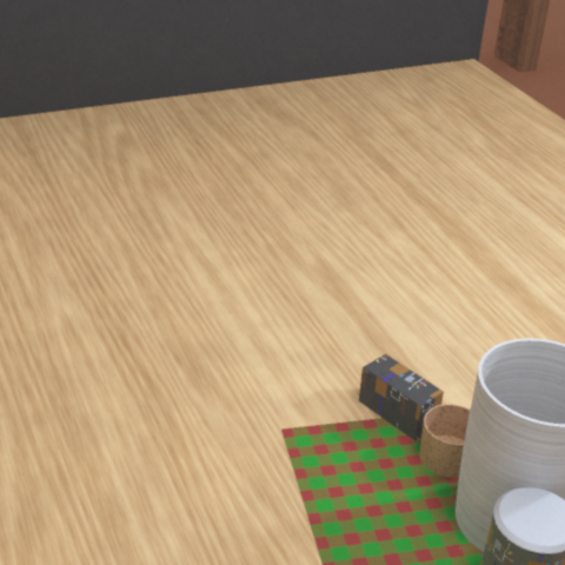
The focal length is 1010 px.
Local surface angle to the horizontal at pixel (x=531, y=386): 89 deg
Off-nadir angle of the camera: 56 deg
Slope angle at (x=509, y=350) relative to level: 89 deg
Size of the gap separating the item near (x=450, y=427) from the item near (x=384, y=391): 0.3 inches
